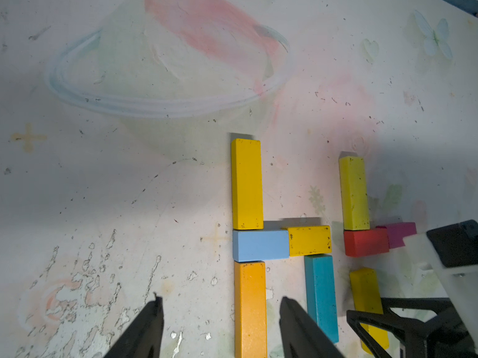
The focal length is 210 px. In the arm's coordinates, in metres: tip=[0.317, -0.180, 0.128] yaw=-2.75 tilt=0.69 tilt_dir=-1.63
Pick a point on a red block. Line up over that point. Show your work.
Red block: pixel (365, 242)
Going straight down, the gripper lands at: (181, 255)
Gap right in the picture ≈ 0.225 m
Gap up in the picture ≈ 0.005 m
Picture right, in the arm's axes = (cos(yaw), sin(yaw)) = (cos(-2.75), sin(-2.75)) = (-0.924, -0.382)
Picture up, in the arm's axes = (-sin(yaw), cos(yaw)) = (0.382, -0.924)
Move = gap right · picture right + gap up · picture up = 0.225 · (-0.924, -0.382) + 0.005 · (0.382, -0.924) = (-0.206, -0.091) m
Target = tip + move = (0.317, -0.180) + (-0.206, -0.091) = (0.111, -0.271) m
Distance to move = √((-0.206)² + (-0.091)²) = 0.225 m
Lined up already (within 0.02 m)? 0.225 ≥ 0.02, so no
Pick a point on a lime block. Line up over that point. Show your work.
Lime block: pixel (353, 193)
Going straight down, the gripper lands at: (181, 255)
Gap right in the picture ≈ 0.211 m
Gap up in the picture ≈ 0.061 m
Picture right, in the arm's axes = (cos(yaw), sin(yaw)) = (cos(-2.75), sin(-2.75)) = (-0.924, -0.382)
Picture up, in the arm's axes = (-sin(yaw), cos(yaw)) = (0.382, -0.924)
Move = gap right · picture right + gap up · picture up = 0.211 · (-0.924, -0.382) + 0.061 · (0.382, -0.924) = (-0.172, -0.137) m
Target = tip + move = (0.317, -0.180) + (-0.172, -0.137) = (0.145, -0.317) m
Distance to move = √((-0.172)² + (-0.137)²) = 0.220 m
Lined up already (within 0.02 m)? 0.220 ≥ 0.02, so no
